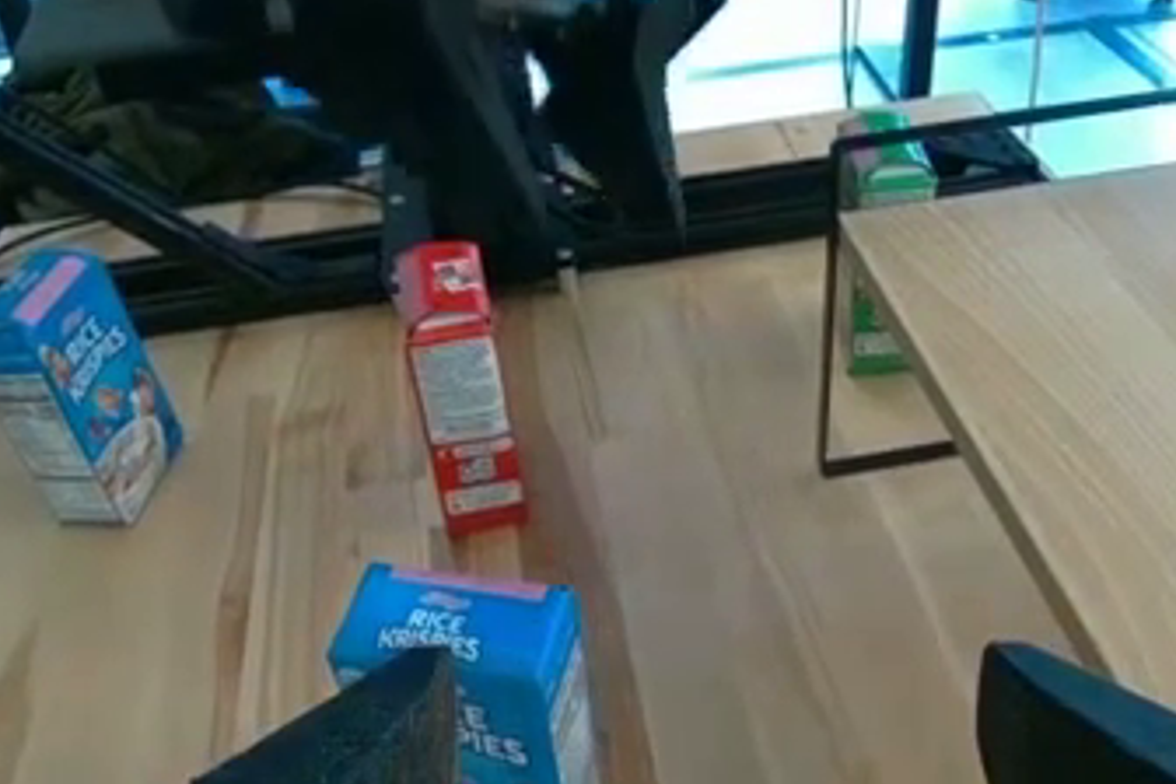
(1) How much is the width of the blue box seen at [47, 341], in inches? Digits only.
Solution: 3.1
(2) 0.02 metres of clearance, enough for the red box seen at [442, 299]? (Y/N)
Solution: N
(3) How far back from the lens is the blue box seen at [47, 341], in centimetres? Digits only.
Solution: 53.3
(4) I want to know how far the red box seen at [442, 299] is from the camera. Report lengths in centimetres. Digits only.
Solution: 50.6
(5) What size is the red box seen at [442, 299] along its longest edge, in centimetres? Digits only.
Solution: 14.1
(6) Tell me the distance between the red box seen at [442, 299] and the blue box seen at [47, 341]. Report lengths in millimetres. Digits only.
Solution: 194
